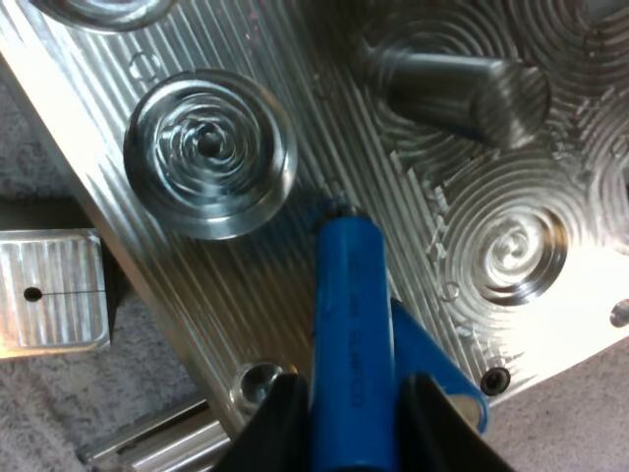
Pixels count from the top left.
Suppose a straight sweep across the picture passes the metal fixture located at [210, 147] and then the blue cylinder located at [355, 392]. Does it end on the right or left side?
Options: left | right
right
Would a robot that believes the blue cylinder located at [355, 392] is further left than the metal fixture located at [210, 147] in this view be mistaken?
Options: no | yes
yes
